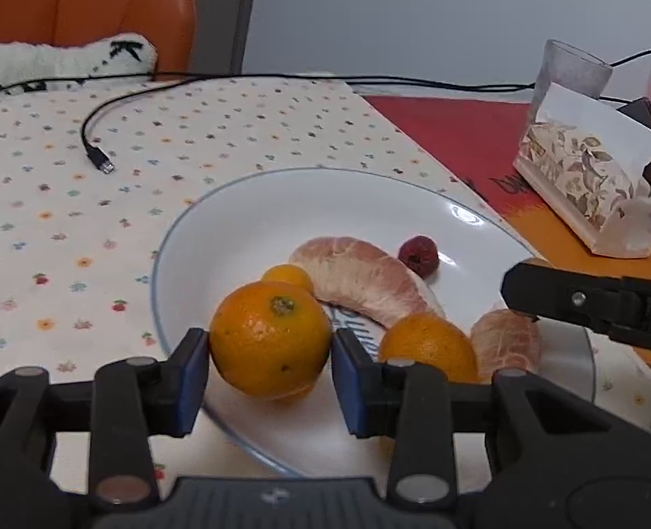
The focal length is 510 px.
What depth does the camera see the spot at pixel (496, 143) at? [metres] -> 0.523 m
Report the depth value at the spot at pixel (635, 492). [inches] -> 2.2 in
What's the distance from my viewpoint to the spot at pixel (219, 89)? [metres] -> 0.463 m
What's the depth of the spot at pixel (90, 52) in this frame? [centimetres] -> 61.5 cm
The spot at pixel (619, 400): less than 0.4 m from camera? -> yes
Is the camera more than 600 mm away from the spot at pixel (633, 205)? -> no
